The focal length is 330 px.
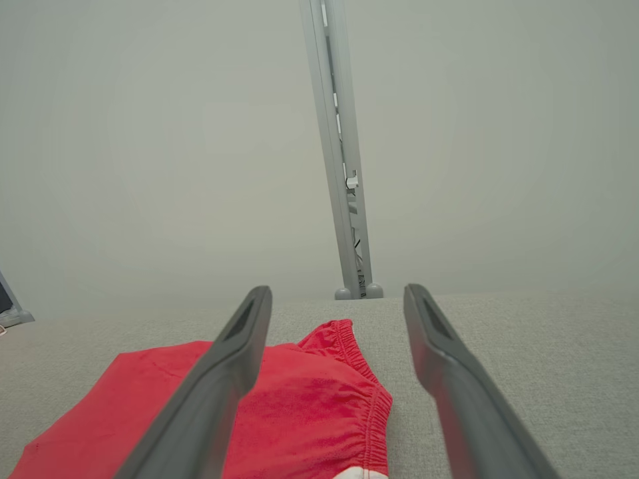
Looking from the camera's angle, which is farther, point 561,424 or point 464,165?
point 464,165

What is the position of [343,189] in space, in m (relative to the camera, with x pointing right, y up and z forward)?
(0.050, 0.103, 0.683)

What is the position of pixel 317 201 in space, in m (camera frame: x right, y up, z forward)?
(-0.004, 0.081, 0.696)

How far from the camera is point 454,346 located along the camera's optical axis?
0.08m

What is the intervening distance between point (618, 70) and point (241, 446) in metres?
0.77

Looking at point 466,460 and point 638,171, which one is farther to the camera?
point 638,171

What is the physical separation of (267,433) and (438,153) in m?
0.57

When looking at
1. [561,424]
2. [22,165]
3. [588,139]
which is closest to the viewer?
[561,424]

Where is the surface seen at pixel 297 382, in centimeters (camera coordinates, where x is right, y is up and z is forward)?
(-1.5, -10.2, 23.5)

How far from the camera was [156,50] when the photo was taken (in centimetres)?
63.7

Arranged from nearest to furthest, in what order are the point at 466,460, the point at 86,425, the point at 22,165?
the point at 466,460 < the point at 86,425 < the point at 22,165

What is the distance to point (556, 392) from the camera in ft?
0.85

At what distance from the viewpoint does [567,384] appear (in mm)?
265

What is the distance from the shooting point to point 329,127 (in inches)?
25.31

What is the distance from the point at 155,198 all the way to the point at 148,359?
525 mm

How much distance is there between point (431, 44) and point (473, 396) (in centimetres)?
64.4

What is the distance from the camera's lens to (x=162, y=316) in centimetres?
51.1

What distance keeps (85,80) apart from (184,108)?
221 millimetres

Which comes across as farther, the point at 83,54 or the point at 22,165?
the point at 22,165

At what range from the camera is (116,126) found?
2.305ft

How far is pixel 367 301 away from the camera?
460 mm

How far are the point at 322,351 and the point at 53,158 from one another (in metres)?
0.81

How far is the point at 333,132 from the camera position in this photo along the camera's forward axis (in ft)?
2.12
